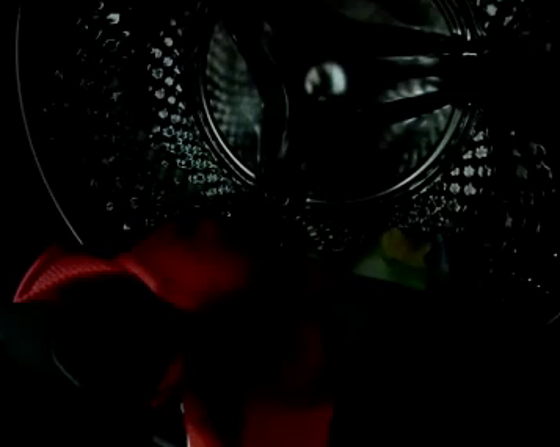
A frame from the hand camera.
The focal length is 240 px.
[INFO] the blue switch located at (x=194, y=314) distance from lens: Not in frame.
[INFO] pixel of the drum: (x=352, y=77)
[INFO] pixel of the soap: Not found.
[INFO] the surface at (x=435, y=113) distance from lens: 333 mm.
